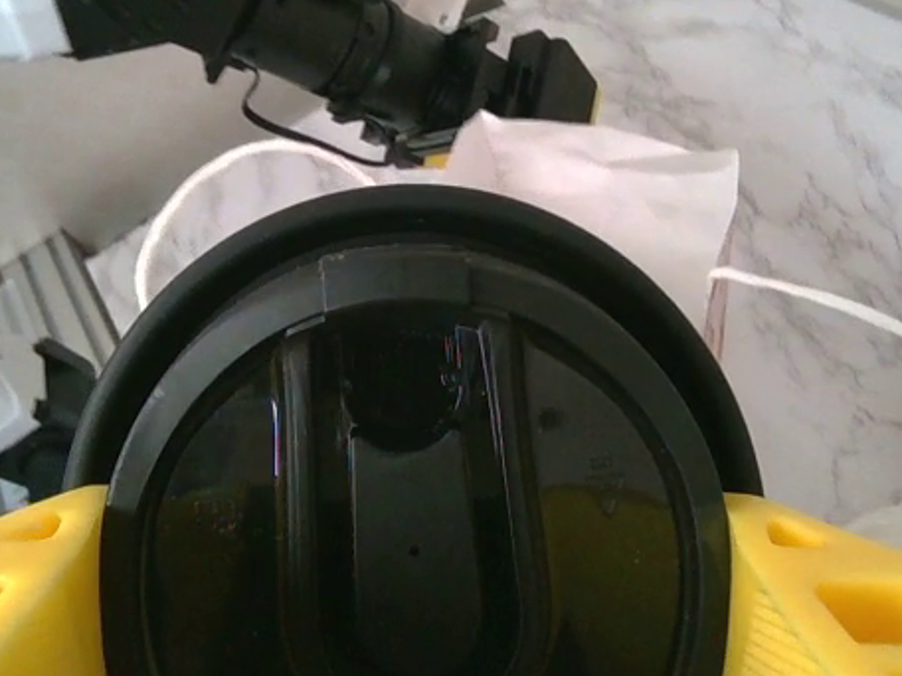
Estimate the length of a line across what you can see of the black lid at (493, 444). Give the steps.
Physical span: about 8.5 cm
Edges: (76, 444), (748, 444)
Span in the image = 748 - 76 = 672 px
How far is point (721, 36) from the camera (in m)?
0.720
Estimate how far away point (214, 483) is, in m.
0.087
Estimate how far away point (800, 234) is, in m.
0.576
